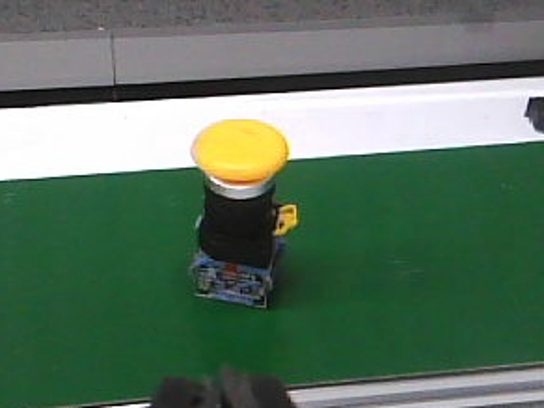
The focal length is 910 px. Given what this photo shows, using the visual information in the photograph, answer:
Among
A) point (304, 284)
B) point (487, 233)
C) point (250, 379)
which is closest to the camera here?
point (250, 379)

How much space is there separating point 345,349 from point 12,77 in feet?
1.173

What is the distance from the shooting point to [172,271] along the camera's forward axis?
1.326 ft

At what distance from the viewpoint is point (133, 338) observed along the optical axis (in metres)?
0.371

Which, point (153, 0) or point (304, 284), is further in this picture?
point (153, 0)

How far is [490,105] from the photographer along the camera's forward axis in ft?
2.135

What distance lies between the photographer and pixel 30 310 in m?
0.380

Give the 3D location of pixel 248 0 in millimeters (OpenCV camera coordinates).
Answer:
(-16, -133, 605)

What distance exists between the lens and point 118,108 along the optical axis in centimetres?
63.1

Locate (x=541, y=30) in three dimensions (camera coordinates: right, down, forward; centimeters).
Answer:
(19.0, -12.2, 66.6)

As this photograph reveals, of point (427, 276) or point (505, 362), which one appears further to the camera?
point (427, 276)

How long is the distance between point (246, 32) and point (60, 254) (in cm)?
27.1

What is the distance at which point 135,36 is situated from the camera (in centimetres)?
61.7

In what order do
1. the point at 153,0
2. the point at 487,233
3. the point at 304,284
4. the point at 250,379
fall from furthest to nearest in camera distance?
the point at 153,0 → the point at 487,233 → the point at 304,284 → the point at 250,379

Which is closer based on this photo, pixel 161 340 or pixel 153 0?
pixel 161 340

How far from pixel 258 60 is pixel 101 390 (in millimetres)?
348

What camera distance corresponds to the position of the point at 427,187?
1.508 feet

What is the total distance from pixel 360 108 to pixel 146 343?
0.319 m

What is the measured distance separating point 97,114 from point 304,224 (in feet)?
0.806

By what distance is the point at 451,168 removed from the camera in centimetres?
47.3

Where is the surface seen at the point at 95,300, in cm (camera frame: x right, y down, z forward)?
(-7.5, 4.1, 38.6)

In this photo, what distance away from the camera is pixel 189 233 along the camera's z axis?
424 mm
